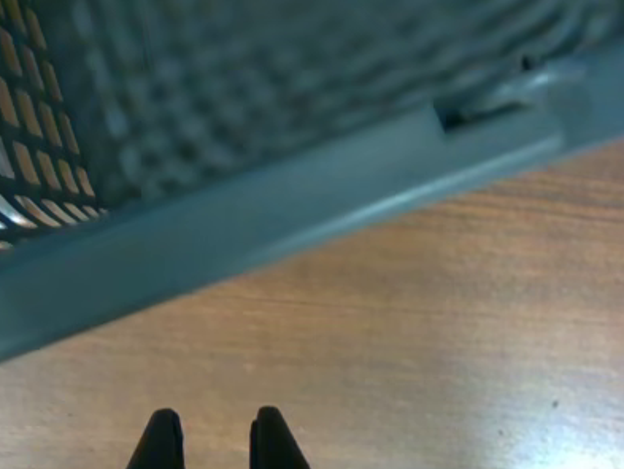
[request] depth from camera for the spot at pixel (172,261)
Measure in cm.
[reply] about 8.2 cm
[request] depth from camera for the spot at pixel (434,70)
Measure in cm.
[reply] about 35.6 cm
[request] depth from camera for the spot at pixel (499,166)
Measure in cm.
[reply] about 8.7 cm
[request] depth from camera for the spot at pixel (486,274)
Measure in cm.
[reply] about 37.6 cm
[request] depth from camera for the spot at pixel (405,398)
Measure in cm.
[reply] about 36.2 cm
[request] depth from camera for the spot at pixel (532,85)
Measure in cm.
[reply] about 8.9 cm
